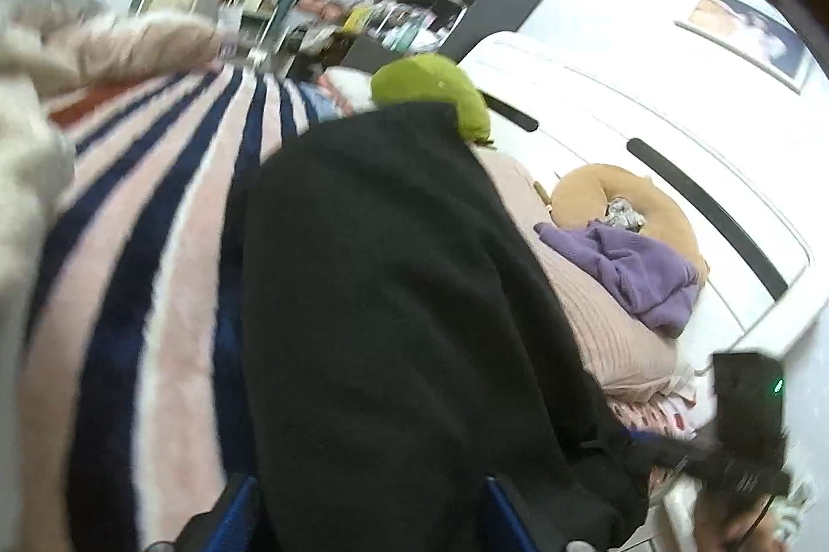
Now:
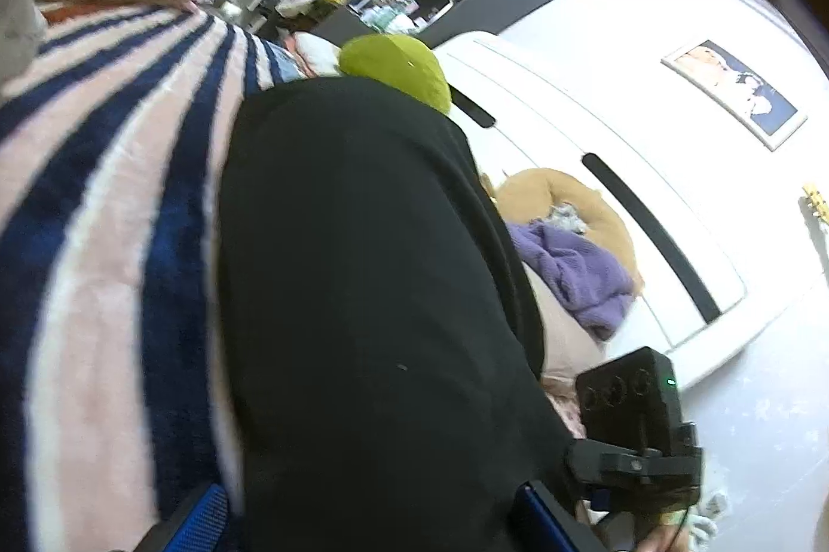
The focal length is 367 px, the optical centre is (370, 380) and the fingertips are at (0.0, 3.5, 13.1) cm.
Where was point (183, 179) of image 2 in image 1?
[233, 262]
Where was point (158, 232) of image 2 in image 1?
[220, 321]
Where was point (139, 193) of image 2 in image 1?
[199, 285]
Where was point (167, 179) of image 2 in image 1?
[220, 265]
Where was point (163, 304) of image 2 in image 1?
[231, 388]
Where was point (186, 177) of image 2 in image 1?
[234, 258]
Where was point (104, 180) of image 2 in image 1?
[166, 278]
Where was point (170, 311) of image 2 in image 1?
[237, 393]
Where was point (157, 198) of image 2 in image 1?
[215, 286]
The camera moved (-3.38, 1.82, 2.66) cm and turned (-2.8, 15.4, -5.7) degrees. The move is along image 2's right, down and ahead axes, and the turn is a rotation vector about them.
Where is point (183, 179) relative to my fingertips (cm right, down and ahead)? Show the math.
Same point in image 1: (233, 262)
Lens distortion: too large to triangulate
Estimated depth ≈ 19.4 cm
Right of the camera ≈ -12.5 cm
Down from the camera ≈ -13.4 cm
Offset = (right, down, depth) − fingertips = (-12.5, -13.4, 19.4) − (0.0, 3.5, 13.1) = (-12.5, -16.9, 6.3) cm
Between the fingers? no
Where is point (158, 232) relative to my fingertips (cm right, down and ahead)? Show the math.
Same point in image 1: (220, 321)
Lens distortion: too large to triangulate
Estimated depth ≈ 15.8 cm
Right of the camera ≈ -11.2 cm
Down from the camera ≈ -7.8 cm
Offset = (right, down, depth) − fingertips = (-11.2, -7.8, 15.8) − (0.0, 3.5, 13.1) = (-11.2, -11.3, 2.7) cm
Between the fingers? no
